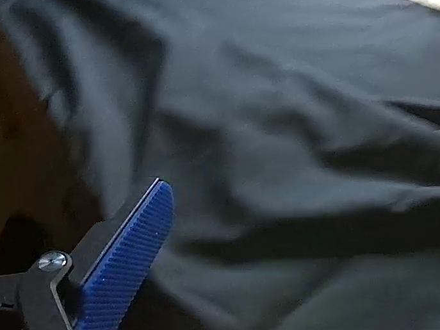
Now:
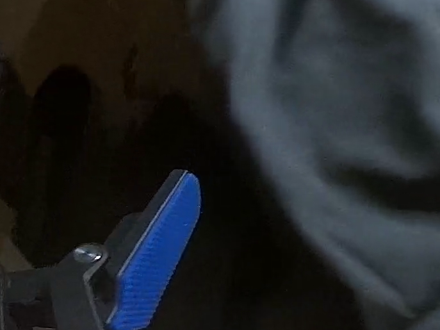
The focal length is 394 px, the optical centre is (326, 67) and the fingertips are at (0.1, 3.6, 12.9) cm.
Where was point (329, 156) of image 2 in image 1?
[176, 237]
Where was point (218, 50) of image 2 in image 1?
[95, 186]
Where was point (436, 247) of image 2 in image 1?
[264, 282]
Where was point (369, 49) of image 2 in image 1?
[192, 157]
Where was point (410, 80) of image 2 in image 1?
[222, 171]
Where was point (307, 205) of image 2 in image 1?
[167, 272]
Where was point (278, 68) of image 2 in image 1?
[135, 188]
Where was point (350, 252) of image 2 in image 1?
[202, 297]
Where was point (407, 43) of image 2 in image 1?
[218, 144]
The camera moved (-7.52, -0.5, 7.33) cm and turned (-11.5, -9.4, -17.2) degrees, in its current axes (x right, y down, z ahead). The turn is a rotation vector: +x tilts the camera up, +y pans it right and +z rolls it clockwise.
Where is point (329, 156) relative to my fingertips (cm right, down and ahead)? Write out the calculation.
In image 1: (176, 237)
Lens distortion: too large to triangulate
Estimated depth: about 16.4 cm
Right of the camera = (x - centre x) * depth / focal length = (329 - 326) * 16.4 / 394 = 0.1 cm
Down from the camera = (y - centre y) * depth / focal length = (156 - 67) * 16.4 / 394 = 3.7 cm
Offset = (right, down, depth) - fingertips = (0.1, 3.7, 16.4) - (0.1, 3.6, 12.9) = (0.0, 0.1, 3.5) cm
If I closed now, would that point be between the fingertips? no
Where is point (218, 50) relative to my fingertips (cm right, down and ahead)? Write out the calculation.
In image 1: (95, 186)
Lens distortion: too large to triangulate
Estimated depth: about 18.5 cm
Right of the camera = (x - centre x) * depth / focal length = (218 - 326) * 18.5 / 394 = -5.1 cm
Down from the camera = (y - centre y) * depth / focal length = (50 - 67) * 18.5 / 394 = -0.8 cm
Offset = (right, down, depth) - fingertips = (-5.1, -0.8, 18.5) - (0.1, 3.6, 12.9) = (-5.2, -4.4, 5.6) cm
If I closed now, would that point be between the fingertips? no
